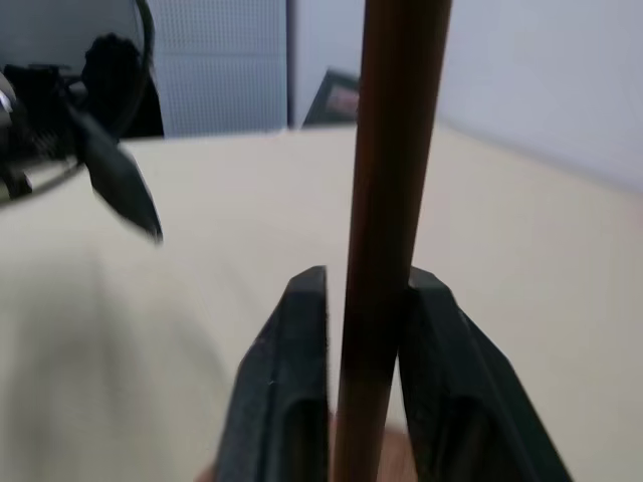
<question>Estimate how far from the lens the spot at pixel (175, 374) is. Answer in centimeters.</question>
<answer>22.4 centimeters</answer>
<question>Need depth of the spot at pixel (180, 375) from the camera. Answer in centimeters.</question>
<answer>22.3 centimeters</answer>
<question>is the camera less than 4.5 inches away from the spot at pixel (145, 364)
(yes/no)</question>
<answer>no</answer>
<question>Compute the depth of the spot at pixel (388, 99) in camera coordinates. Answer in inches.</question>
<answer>2.5 inches</answer>
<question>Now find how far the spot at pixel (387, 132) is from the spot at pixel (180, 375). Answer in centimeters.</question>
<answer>20.3 centimeters</answer>
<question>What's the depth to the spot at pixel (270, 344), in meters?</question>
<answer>0.068 meters</answer>
